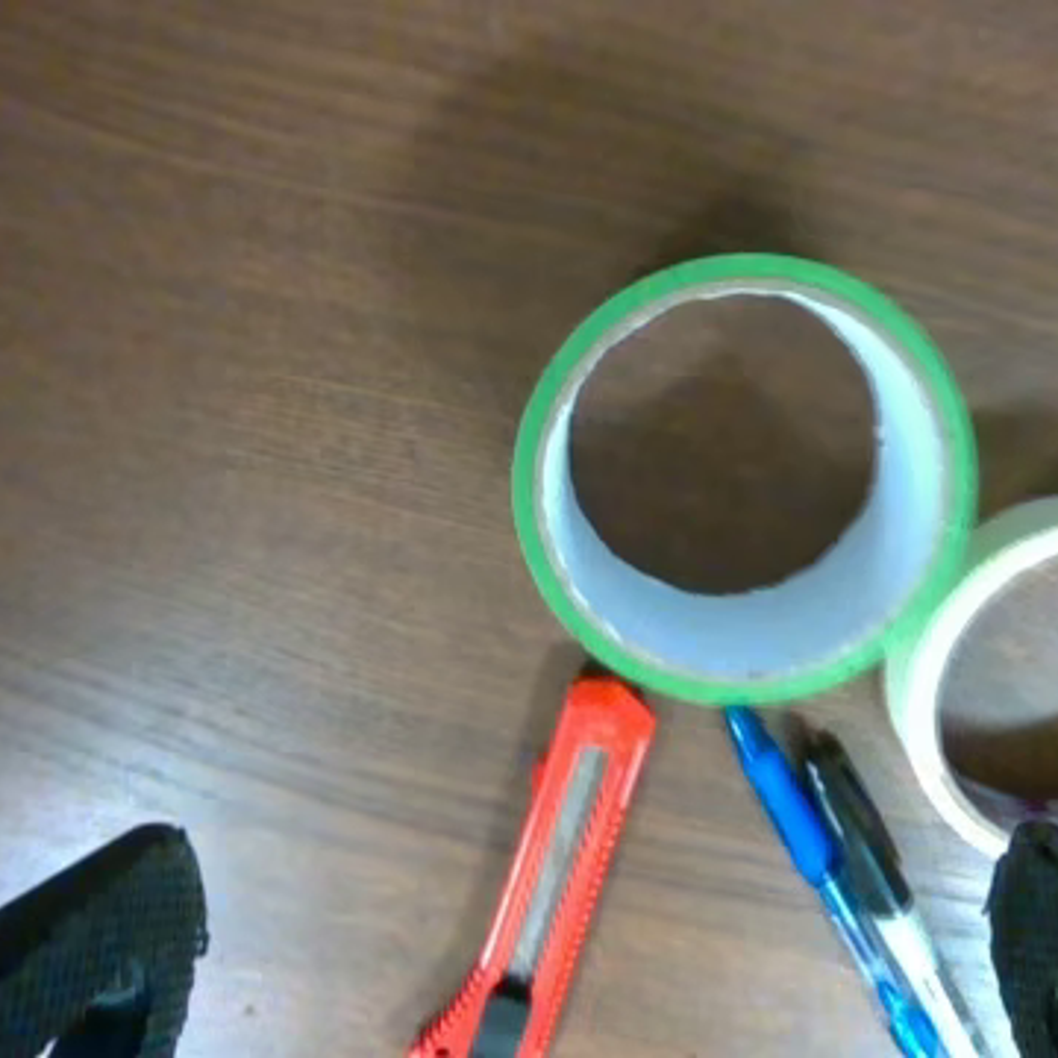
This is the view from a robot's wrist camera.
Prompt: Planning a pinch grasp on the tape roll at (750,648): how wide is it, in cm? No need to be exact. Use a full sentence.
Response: The tape roll at (750,648) measures 9 centimetres across.

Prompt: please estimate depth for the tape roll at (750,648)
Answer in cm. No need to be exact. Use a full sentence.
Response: The tape roll at (750,648) has a depth from the camera of 21 centimetres.

